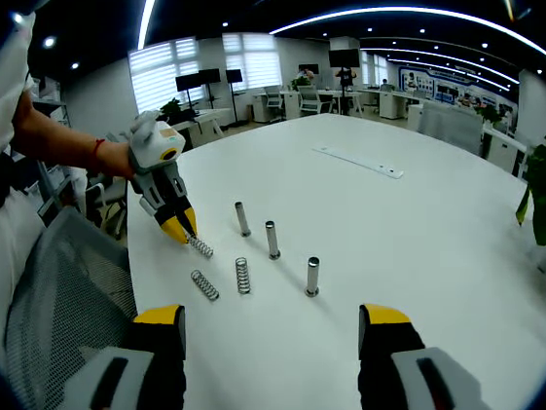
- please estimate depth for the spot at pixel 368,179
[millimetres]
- 445 millimetres
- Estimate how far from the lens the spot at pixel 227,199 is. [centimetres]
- 43.9 centimetres
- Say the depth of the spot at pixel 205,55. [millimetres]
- 3607 millimetres
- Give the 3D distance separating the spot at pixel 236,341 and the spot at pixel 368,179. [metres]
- 0.425 metres
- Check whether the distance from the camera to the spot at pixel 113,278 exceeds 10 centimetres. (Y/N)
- Y
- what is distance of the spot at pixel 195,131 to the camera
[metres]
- 2.659 metres
